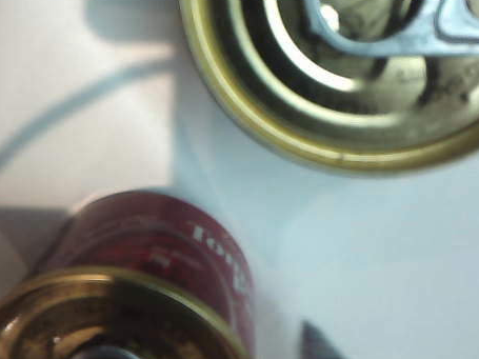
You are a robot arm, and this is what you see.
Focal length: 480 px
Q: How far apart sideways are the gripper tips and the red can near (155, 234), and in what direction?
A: right 0.2 centimetres
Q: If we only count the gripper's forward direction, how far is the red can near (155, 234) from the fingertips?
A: 1.0 centimetres
